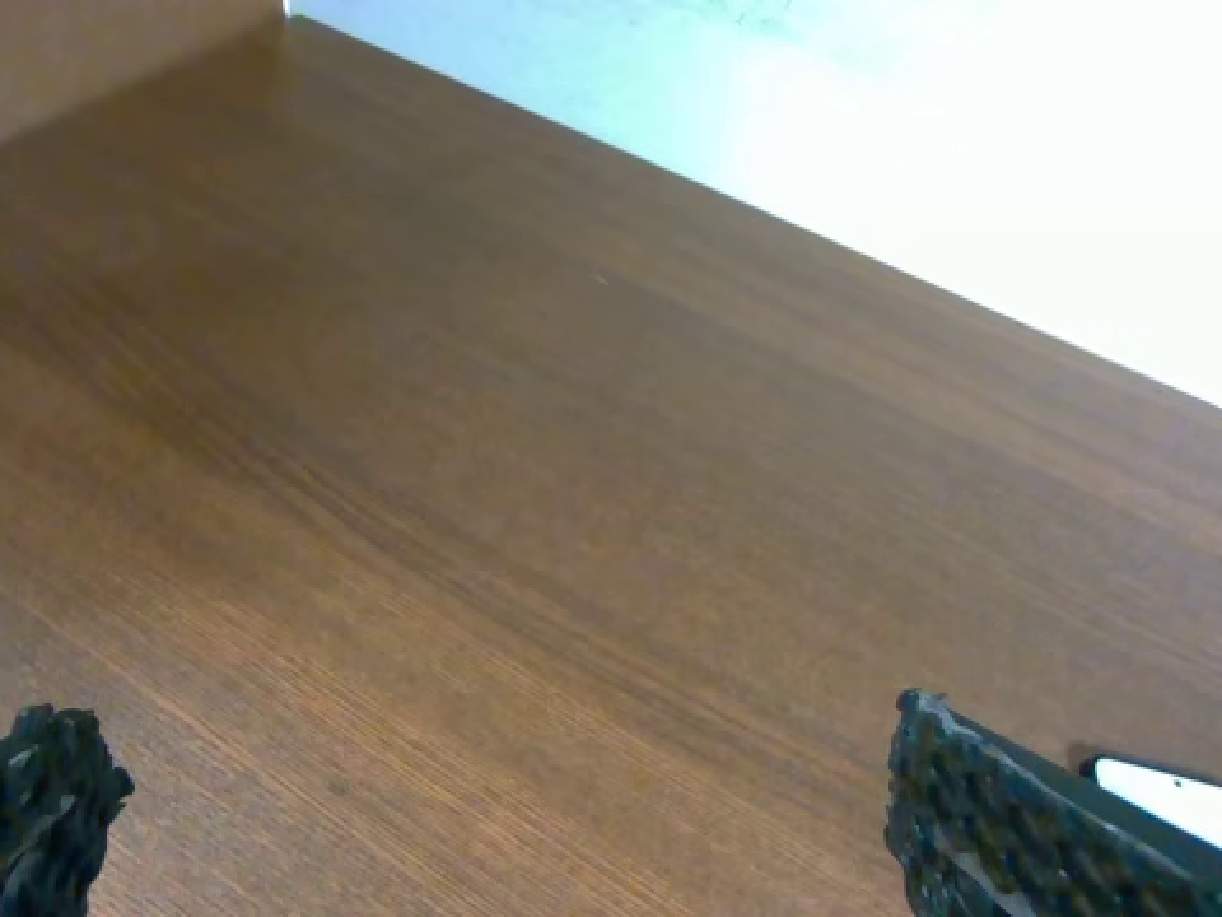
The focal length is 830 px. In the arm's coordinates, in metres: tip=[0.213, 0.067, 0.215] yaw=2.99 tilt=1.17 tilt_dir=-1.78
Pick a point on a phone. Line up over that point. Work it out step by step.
Phone: at (1210, 811)
Going straight down, the gripper lands: below the picture
Gap right in the picture ≈ 0.332 m
Gap up in the picture ≈ 0.078 m
Picture right, in the arm's axes = (cos(yaw), sin(yaw)) = (cos(2.99), sin(2.99)) = (-0.989, 0.151)
Picture up, in the arm's axes = (-sin(yaw), cos(yaw)) = (-0.151, -0.989)
Move = gap right * picture right + gap up * picture up = 0.332 * (-0.989, 0.151) + 0.078 * (-0.151, -0.989) = (-0.340, -0.027) m
Target = tip + move = (0.213, 0.067) + (-0.340, -0.027) = (-0.127, 0.040) m
Length of the move = sqrt((-0.340)^2 + (-0.027)^2) = 0.341 m
Lined up to begin with (within 0.02 m)? 0.341 >= 0.02, so no
